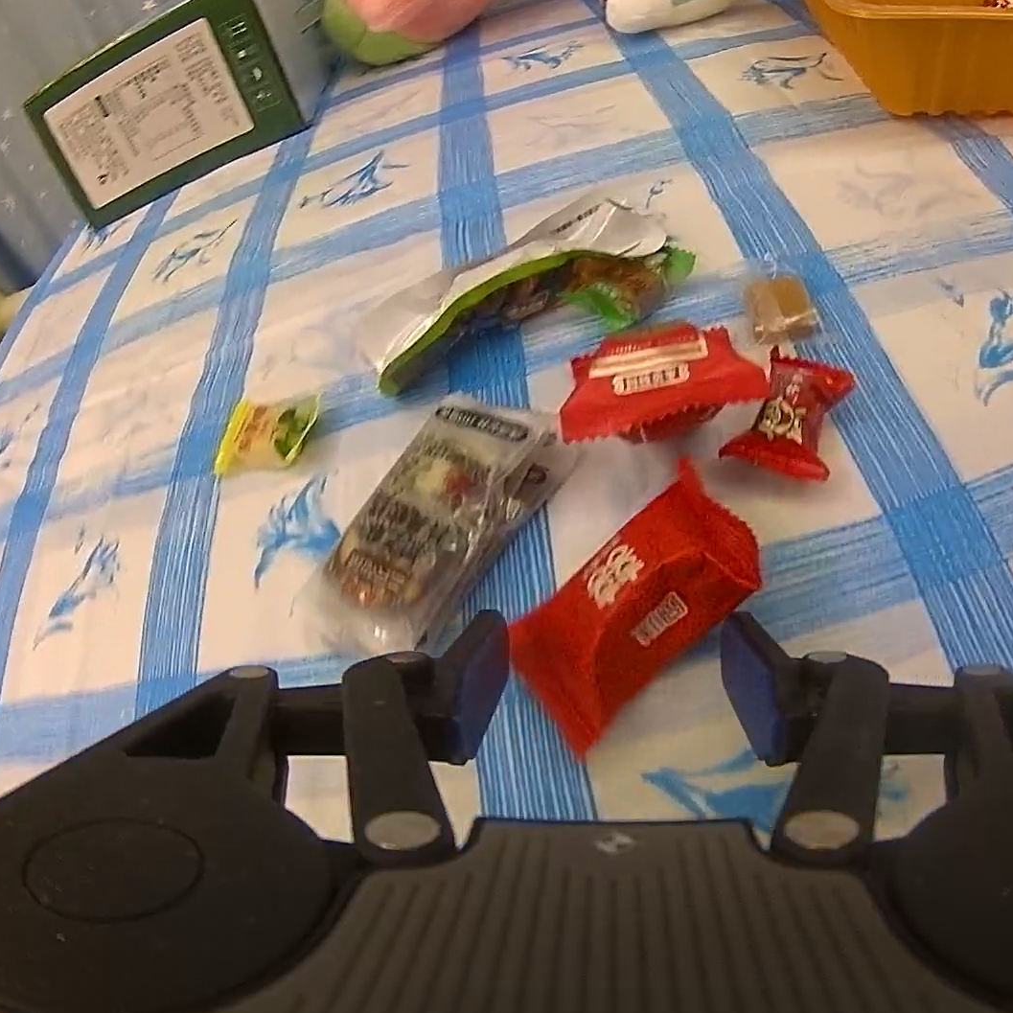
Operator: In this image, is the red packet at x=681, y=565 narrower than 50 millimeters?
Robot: yes
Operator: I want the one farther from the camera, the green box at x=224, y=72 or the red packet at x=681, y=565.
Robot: the green box
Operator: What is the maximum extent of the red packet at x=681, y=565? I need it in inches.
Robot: 2.4 inches
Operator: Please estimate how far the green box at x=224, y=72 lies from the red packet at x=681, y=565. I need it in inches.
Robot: 18.1 inches
